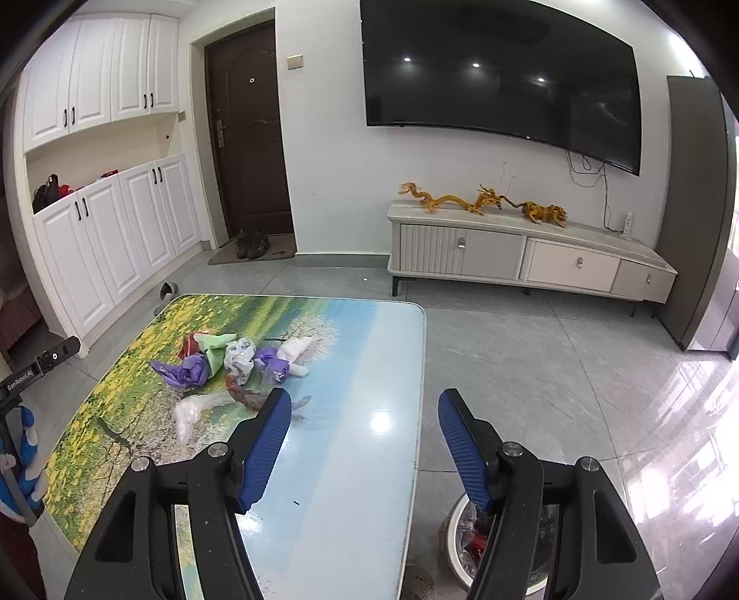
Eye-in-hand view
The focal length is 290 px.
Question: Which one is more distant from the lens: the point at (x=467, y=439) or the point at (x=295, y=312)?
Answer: point at (x=295, y=312)

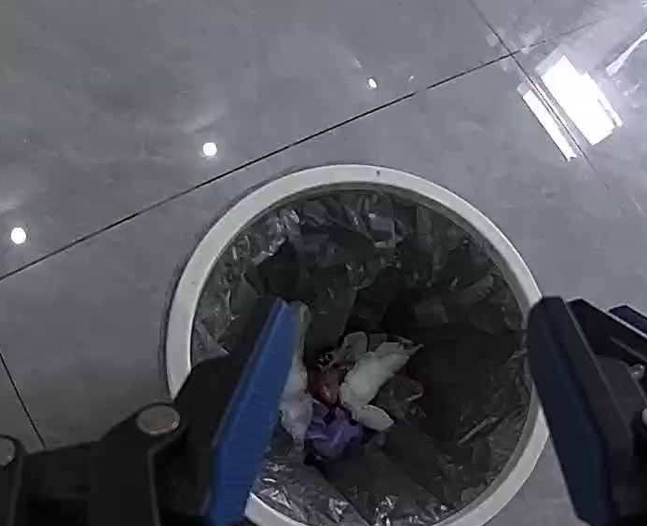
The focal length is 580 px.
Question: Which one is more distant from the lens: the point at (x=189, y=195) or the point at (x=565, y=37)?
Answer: point at (x=565, y=37)

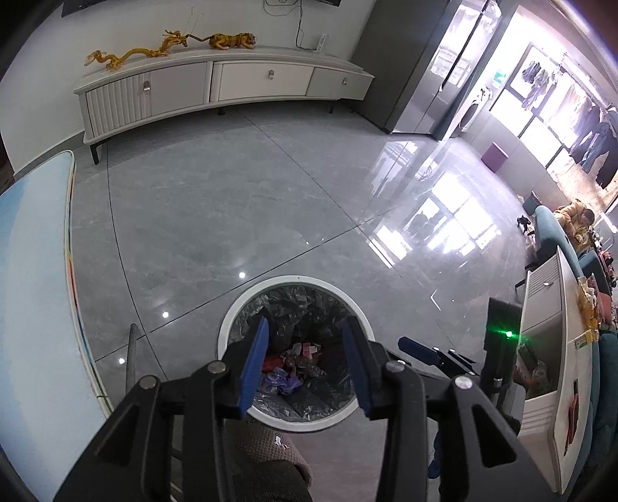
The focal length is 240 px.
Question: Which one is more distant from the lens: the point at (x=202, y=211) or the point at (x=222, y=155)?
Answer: point at (x=222, y=155)

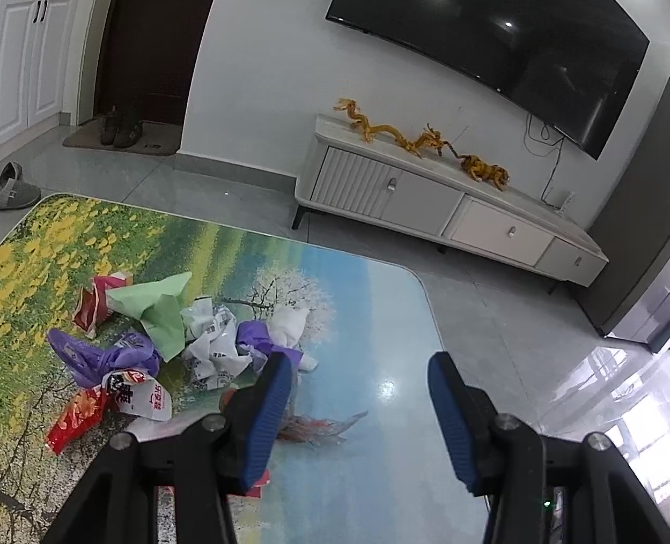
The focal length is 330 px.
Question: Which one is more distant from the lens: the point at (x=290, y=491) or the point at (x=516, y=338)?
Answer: point at (x=516, y=338)

